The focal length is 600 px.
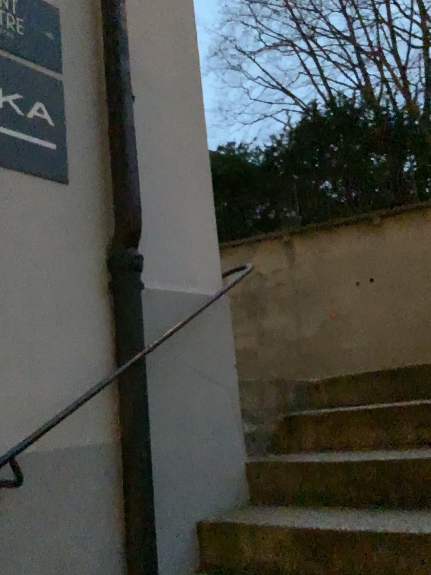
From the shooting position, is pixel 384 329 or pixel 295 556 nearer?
pixel 295 556

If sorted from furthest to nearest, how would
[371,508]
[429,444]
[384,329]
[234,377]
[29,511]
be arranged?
1. [384,329]
2. [234,377]
3. [429,444]
4. [371,508]
5. [29,511]

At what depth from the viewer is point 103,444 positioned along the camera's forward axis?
6.72ft

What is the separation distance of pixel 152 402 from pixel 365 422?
948 mm

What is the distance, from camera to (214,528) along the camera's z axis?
2164mm

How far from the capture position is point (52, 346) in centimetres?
196

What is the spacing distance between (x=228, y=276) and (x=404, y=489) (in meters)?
1.19

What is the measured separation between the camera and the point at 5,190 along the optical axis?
1.92m

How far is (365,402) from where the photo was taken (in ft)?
8.82

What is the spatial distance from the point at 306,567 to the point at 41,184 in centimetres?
152

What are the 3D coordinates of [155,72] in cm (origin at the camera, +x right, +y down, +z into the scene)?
(-26, -95, 265)

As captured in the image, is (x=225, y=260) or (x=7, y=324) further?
(x=225, y=260)

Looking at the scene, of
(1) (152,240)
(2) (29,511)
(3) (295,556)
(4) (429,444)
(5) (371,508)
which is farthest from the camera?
(1) (152,240)

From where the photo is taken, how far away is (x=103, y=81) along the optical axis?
240cm

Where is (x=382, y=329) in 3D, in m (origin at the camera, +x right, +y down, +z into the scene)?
(0.78, 0.20, 2.80)

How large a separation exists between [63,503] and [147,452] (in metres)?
0.34

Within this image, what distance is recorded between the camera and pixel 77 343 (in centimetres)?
204

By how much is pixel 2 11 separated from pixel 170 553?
1977 mm

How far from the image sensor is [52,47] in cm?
222

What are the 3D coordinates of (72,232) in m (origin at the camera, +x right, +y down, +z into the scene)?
(-0.50, -0.19, 2.11)

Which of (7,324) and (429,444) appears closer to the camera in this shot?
(7,324)

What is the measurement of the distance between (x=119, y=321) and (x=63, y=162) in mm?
604

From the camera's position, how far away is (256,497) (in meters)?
2.41
